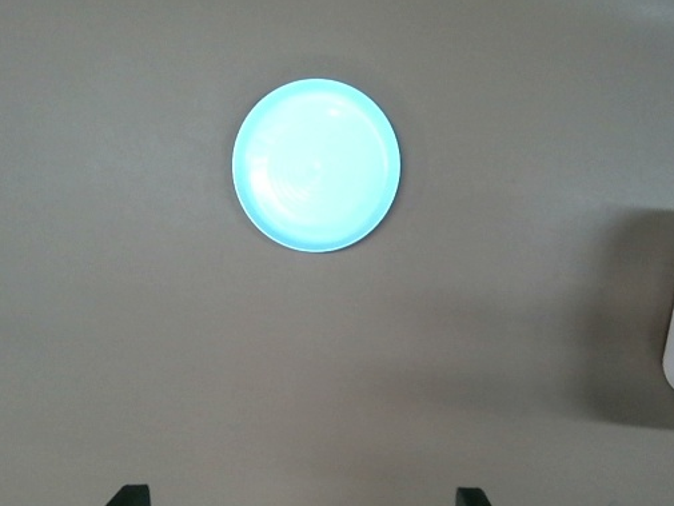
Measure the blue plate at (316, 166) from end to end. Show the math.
Physical size ≈ 18.6 cm
Opposite edges: (316, 79), (316, 251)
Size in pixels = 251 − 79 = 172 px
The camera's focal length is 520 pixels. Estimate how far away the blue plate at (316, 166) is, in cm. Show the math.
Distance from the camera = focal length × physical size / size in pixels = 520 × 18.6 / 172 = 56.2 cm
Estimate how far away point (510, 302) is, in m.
0.608
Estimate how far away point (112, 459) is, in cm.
65.6
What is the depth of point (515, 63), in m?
0.563
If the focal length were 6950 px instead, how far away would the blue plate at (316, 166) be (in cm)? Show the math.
Distance from the camera = focal length × physical size / size in pixels = 6950 × 18.6 / 172 = 751.6 cm
